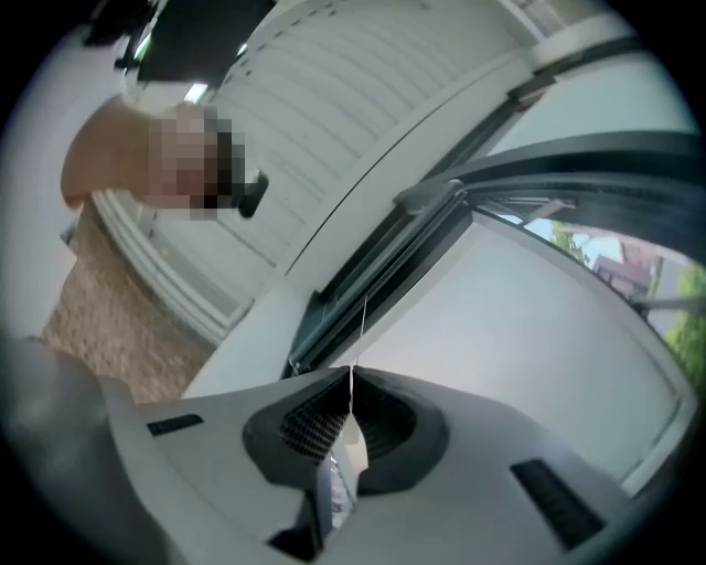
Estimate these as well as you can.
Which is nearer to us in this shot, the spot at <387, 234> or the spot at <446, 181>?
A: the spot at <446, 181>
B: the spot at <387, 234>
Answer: A: the spot at <446, 181>
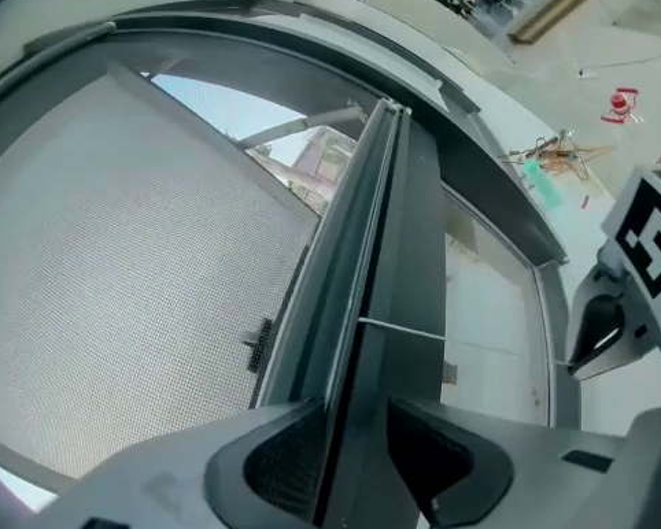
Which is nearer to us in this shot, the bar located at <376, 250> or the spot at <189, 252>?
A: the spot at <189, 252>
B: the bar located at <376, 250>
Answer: B: the bar located at <376, 250>
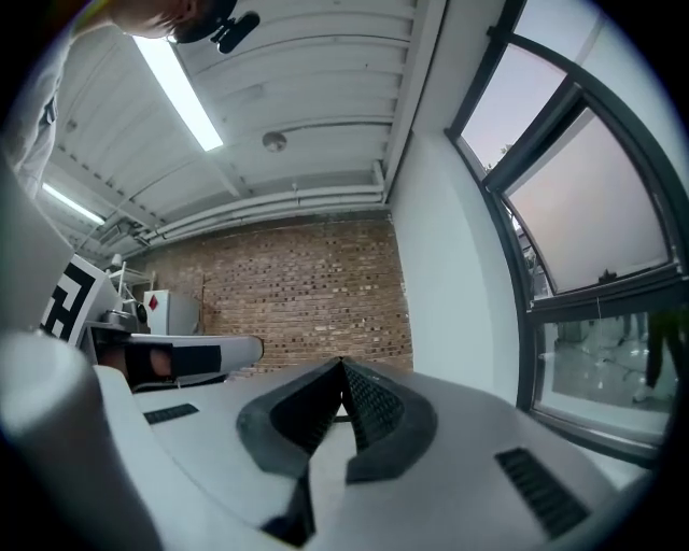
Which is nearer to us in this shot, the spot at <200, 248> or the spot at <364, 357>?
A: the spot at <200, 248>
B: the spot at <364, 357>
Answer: B: the spot at <364, 357>
